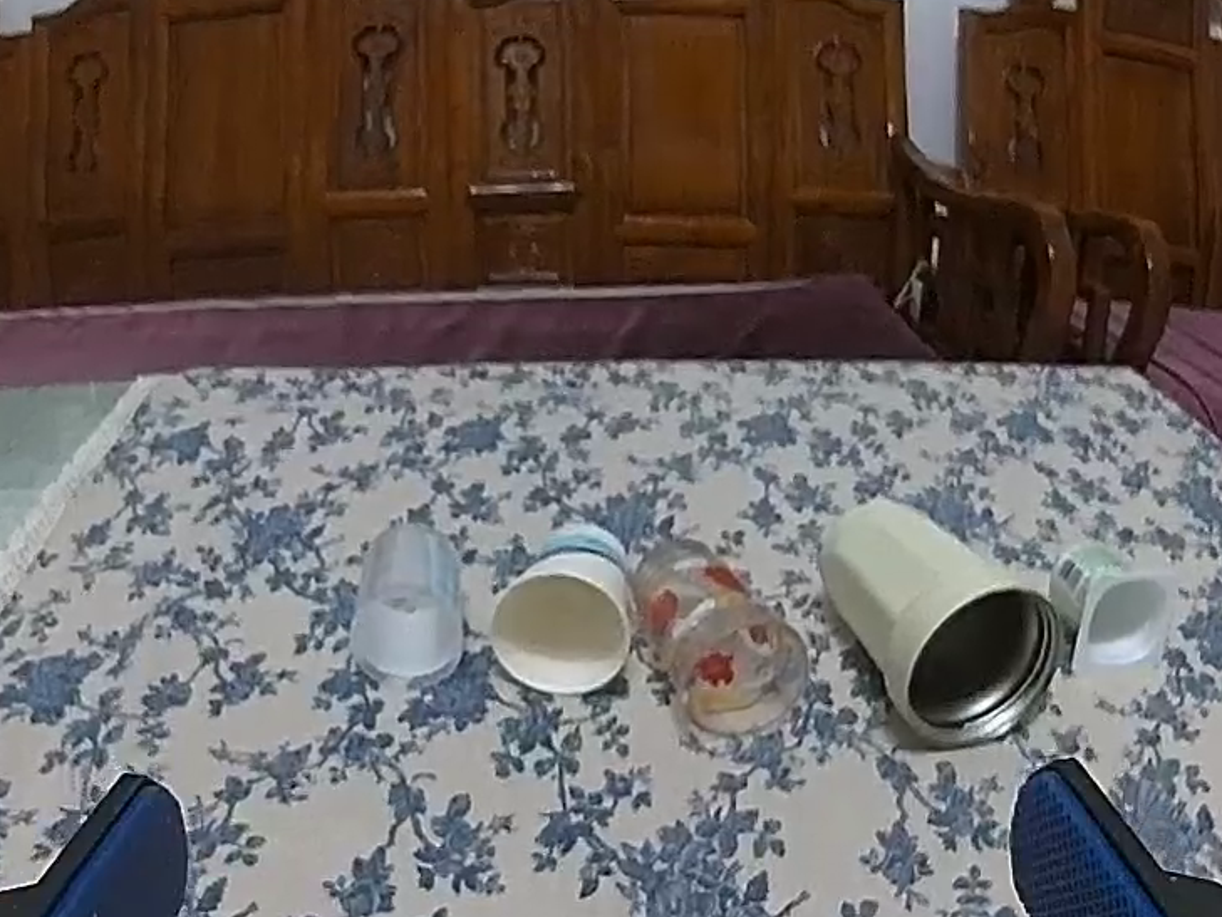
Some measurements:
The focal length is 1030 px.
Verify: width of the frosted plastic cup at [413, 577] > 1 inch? yes
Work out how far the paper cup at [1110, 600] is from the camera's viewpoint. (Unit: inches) 20.7
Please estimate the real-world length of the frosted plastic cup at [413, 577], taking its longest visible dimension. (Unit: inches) 3.4
